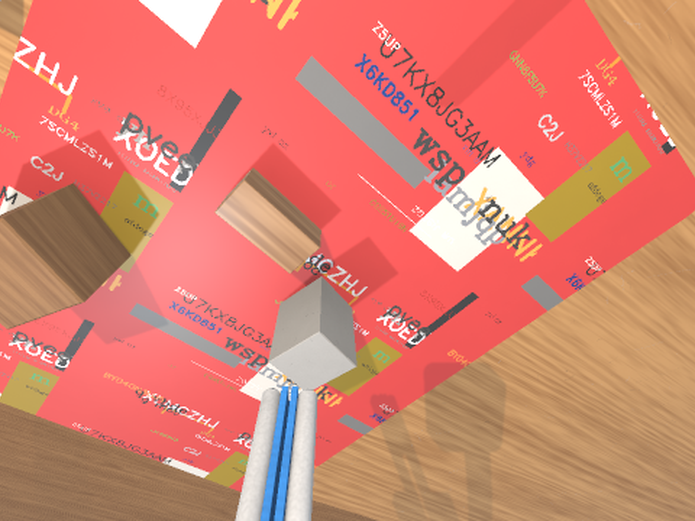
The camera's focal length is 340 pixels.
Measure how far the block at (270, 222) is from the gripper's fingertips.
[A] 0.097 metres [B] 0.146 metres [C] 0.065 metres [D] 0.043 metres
[A]
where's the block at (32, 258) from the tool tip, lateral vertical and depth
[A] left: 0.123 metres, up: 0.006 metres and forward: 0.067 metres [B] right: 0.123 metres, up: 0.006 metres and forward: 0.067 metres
[A]
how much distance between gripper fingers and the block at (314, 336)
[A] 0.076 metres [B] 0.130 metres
[A]
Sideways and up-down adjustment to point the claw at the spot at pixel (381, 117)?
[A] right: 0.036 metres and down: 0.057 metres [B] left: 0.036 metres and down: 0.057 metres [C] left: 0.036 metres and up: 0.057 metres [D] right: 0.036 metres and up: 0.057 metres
[D]
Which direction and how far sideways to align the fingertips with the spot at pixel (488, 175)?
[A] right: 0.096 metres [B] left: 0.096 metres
[A]
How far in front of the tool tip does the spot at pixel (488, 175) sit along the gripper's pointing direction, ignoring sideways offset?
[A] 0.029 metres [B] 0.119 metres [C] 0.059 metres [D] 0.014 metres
[B]
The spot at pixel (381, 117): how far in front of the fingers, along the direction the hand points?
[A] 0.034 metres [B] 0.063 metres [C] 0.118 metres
[C]
